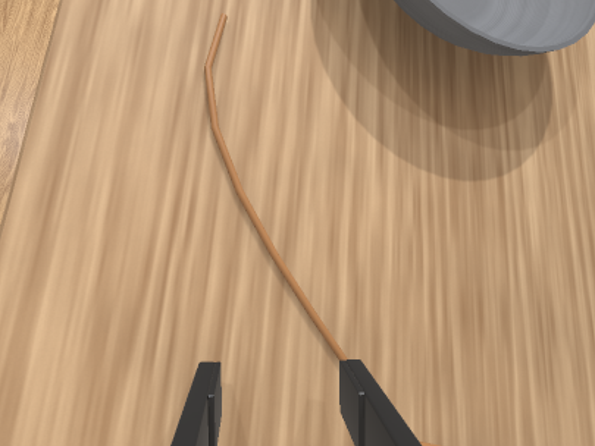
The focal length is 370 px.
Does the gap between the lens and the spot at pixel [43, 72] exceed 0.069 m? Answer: Yes
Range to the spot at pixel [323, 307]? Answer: 18.3 cm
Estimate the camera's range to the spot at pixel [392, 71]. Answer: 23.4 cm
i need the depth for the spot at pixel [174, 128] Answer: 17.1 cm
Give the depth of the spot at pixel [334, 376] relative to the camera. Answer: 17.8 cm
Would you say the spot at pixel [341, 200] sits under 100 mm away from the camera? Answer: No
